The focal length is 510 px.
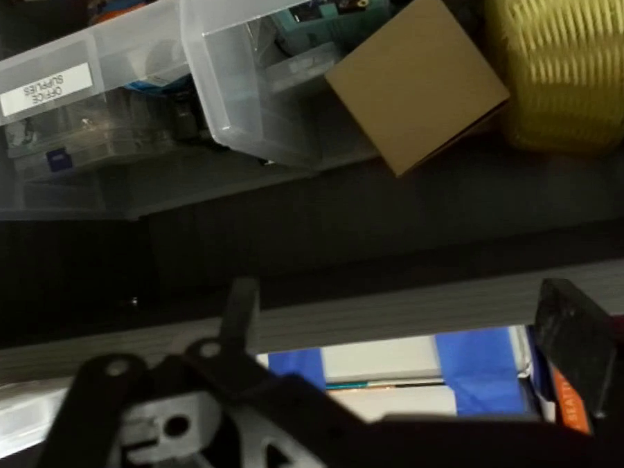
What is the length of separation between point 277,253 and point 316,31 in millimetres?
324

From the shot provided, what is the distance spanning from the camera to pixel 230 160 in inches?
26.38

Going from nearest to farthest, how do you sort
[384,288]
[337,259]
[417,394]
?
[384,288] → [417,394] → [337,259]

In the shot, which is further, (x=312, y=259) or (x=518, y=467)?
(x=312, y=259)

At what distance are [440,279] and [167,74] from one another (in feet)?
0.924

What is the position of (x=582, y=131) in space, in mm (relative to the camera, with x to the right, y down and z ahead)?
(192, -73, 365)

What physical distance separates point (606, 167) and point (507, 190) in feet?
0.330

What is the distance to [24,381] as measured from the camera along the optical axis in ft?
1.155

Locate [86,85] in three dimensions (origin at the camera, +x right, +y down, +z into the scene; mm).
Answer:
(-176, -116, 394)

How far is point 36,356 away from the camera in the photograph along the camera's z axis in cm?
34.9

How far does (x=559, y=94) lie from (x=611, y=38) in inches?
1.78

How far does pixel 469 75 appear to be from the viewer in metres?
0.374

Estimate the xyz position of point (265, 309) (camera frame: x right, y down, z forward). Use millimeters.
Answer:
(-28, 45, 300)

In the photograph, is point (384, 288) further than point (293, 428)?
Yes

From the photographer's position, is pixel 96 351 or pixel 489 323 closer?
pixel 489 323

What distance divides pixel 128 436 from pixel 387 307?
18.9 centimetres

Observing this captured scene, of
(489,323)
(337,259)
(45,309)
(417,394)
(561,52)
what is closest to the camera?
(489,323)

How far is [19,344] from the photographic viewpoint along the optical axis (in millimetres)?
365

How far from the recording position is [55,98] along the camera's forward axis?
0.402 meters

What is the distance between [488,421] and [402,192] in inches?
21.28

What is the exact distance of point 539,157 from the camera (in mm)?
573

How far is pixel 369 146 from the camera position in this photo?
1.925ft

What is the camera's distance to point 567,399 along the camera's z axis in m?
0.325
